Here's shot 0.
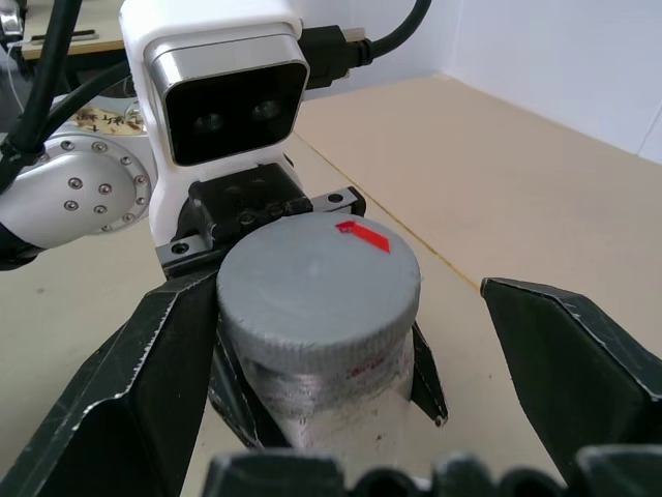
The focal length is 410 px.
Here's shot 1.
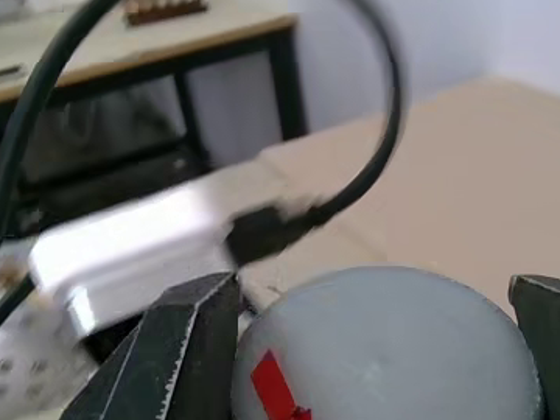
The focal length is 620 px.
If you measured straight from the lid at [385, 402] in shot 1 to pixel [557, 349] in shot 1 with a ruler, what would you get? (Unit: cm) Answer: 2.5 cm.
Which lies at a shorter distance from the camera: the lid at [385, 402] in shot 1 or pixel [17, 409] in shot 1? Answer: The lid at [385, 402] in shot 1.
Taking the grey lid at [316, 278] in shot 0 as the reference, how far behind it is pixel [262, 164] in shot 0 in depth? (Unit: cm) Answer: 5.6 cm.
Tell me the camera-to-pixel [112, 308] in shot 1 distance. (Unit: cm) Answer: 14.2 cm.
